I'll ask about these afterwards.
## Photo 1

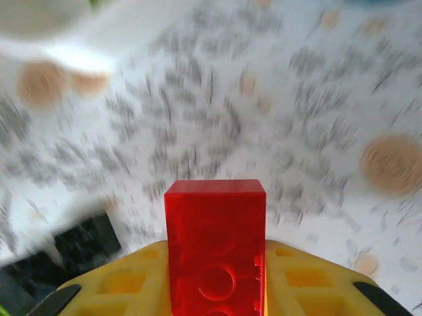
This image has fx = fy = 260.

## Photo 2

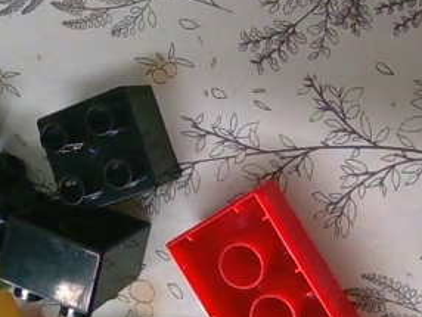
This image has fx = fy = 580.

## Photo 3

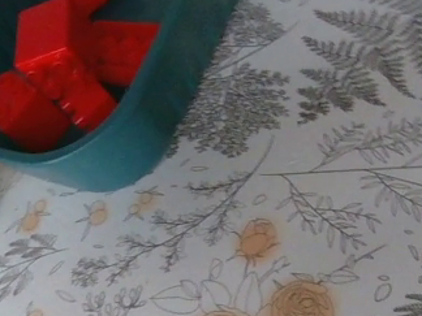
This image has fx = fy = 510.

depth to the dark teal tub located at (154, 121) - 25.1 cm
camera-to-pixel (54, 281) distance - 27.1 cm
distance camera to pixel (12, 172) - 31.9 cm
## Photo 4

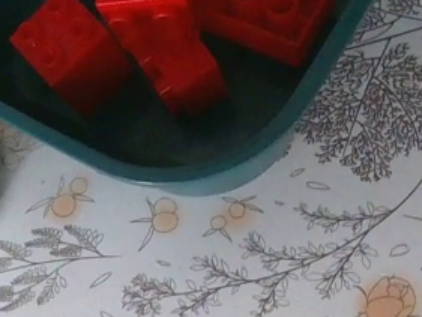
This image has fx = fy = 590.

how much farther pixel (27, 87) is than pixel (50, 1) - 3.6 cm
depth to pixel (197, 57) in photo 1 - 18.3 cm
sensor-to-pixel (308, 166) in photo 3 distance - 25.6 cm
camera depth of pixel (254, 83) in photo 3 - 28.8 cm
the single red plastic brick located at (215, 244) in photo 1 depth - 8.0 cm
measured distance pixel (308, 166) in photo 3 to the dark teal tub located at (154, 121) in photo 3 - 7.8 cm
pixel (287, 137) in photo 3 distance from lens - 26.7 cm
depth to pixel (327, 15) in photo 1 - 17.1 cm
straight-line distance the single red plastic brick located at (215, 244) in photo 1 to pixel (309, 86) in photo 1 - 13.3 cm
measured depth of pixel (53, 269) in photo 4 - 25.0 cm
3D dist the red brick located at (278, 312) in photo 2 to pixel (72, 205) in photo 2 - 6.6 cm
